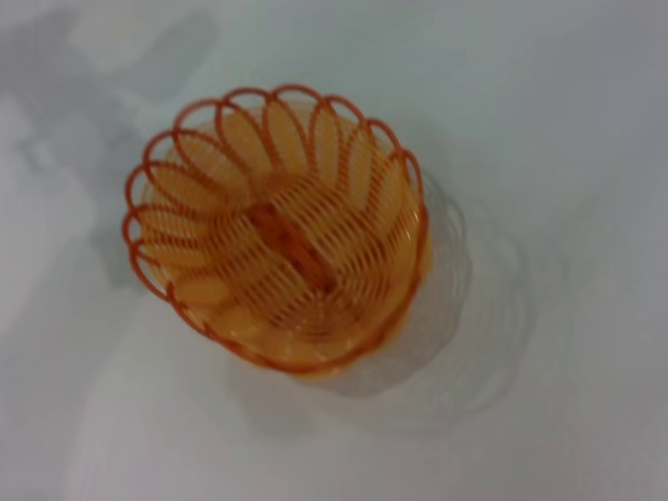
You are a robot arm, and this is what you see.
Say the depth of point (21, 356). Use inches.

Approximately 14.6 in.

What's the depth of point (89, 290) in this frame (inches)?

15.2 in from the camera.

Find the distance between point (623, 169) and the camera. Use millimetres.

330 mm from the camera.

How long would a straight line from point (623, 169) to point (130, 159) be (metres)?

About 0.314 m, straight-line.

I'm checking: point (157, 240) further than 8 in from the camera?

yep

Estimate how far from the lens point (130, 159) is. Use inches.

That's 17.4 in.

